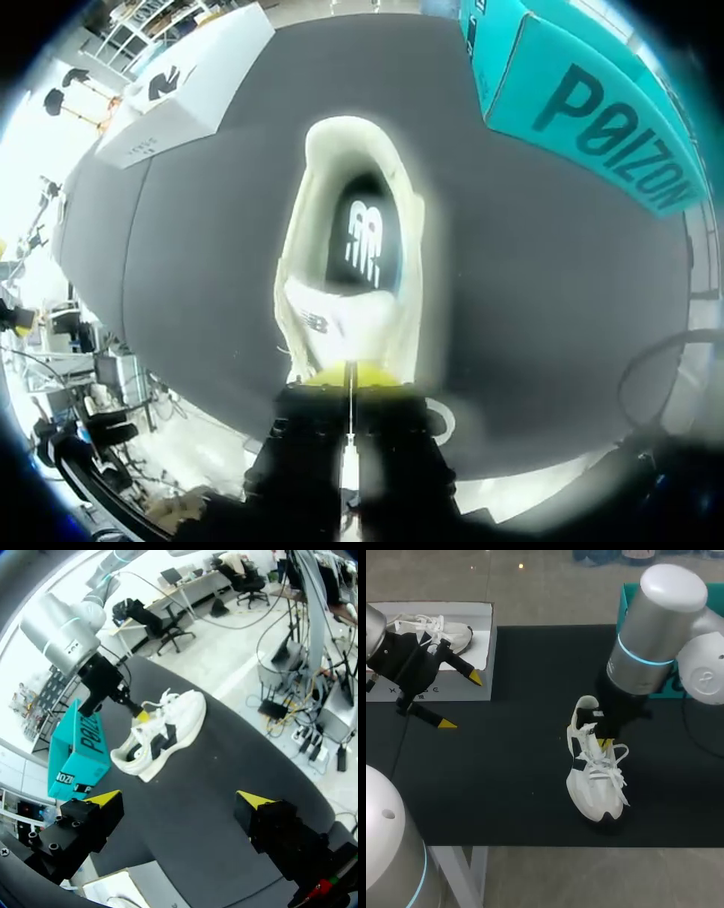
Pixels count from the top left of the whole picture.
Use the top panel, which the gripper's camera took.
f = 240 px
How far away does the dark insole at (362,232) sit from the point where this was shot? 15.2 centimetres from the camera.
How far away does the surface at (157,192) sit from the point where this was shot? 28.0 centimetres from the camera.
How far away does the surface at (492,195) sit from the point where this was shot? 19.2 centimetres from the camera.
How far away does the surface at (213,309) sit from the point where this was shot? 24.0 centimetres from the camera.
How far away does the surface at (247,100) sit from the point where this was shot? 25.5 centimetres from the camera.
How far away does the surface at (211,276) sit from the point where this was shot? 24.3 centimetres from the camera.
